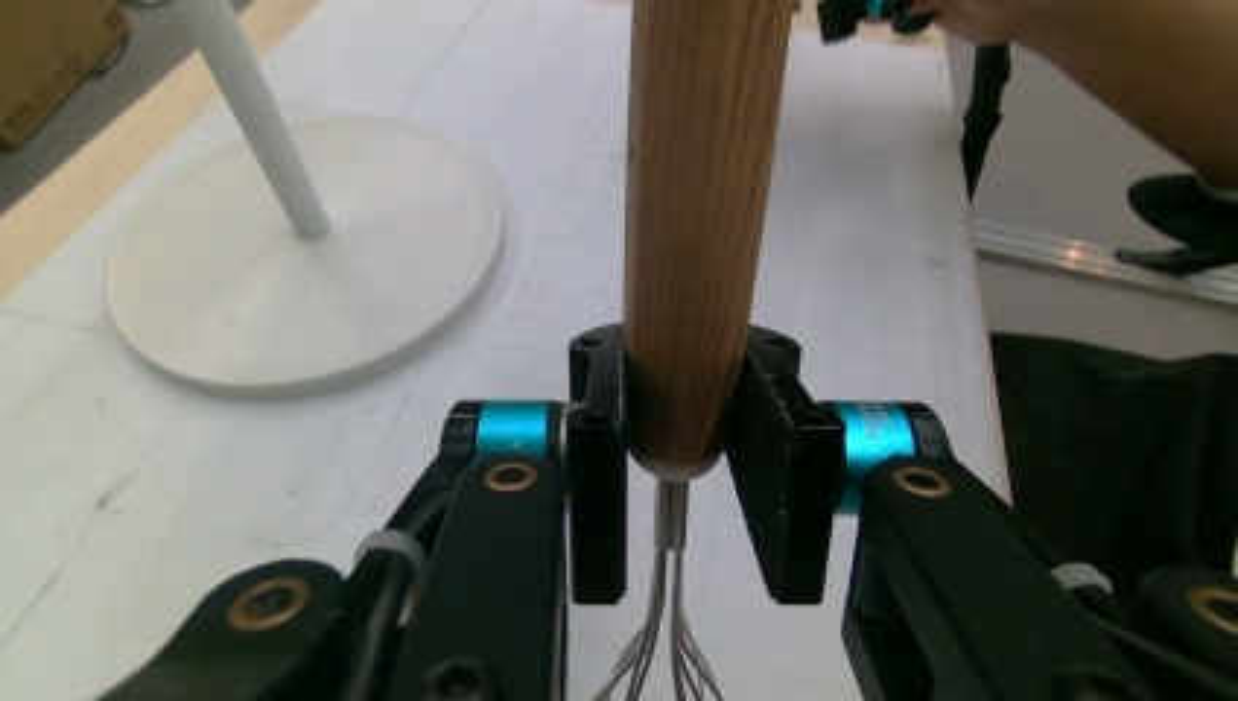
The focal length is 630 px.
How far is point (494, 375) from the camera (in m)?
0.306
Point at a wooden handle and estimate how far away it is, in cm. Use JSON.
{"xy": [708, 42], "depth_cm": 7.2}
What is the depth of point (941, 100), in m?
0.449
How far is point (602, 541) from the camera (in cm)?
7.8
